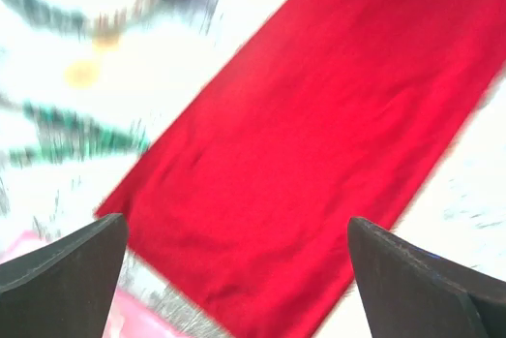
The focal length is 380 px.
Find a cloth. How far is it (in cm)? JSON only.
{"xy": [325, 124], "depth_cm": 37.7}
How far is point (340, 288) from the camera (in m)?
0.361
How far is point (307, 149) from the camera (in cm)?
37.2
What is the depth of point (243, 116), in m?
0.367
